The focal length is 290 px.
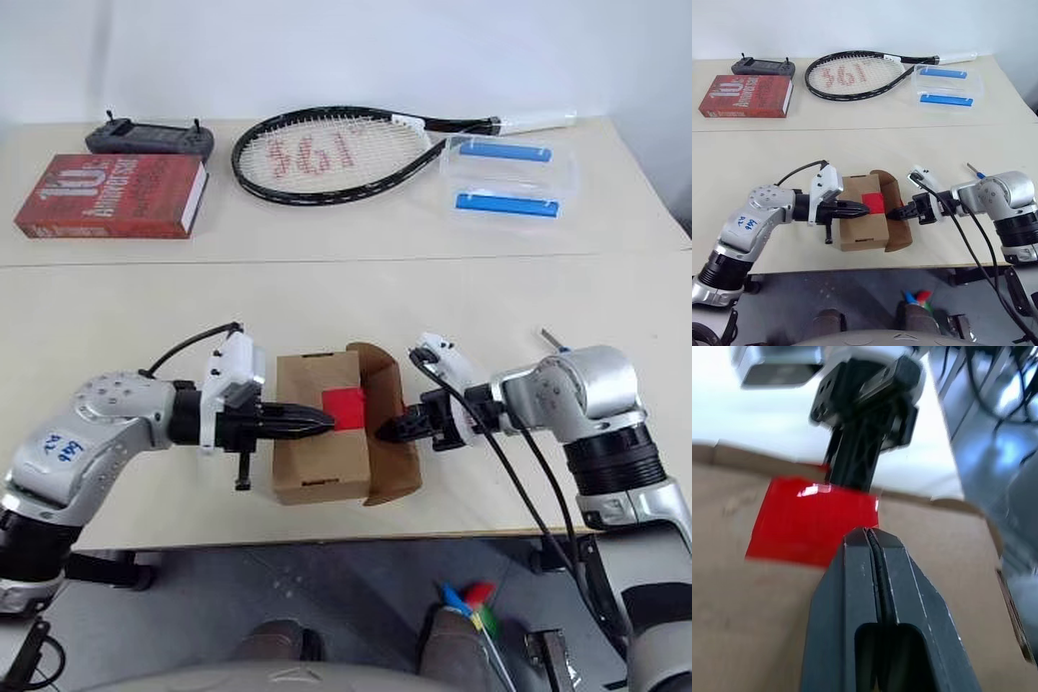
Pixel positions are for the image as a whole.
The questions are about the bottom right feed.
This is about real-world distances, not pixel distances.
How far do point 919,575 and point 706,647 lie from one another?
0.063m

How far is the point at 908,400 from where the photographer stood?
14.6 cm

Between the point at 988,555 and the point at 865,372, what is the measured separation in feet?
0.379

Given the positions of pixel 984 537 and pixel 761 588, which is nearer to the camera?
pixel 761 588

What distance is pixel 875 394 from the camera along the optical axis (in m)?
0.144

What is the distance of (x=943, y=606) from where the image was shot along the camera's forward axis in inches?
2.56

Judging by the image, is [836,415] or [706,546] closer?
[706,546]

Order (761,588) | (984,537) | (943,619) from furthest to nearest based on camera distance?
1. (984,537)
2. (761,588)
3. (943,619)

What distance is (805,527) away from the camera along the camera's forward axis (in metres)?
0.114

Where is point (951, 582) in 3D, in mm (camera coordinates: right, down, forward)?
(35, 26, 119)

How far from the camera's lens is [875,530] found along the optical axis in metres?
0.102

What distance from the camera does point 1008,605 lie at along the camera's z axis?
121 millimetres

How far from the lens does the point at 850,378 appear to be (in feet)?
0.512

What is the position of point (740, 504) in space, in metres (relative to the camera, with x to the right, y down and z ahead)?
(-0.050, -0.006, 0.112)

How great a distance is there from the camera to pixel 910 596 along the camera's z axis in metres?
0.065

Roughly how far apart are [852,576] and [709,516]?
0.232 ft
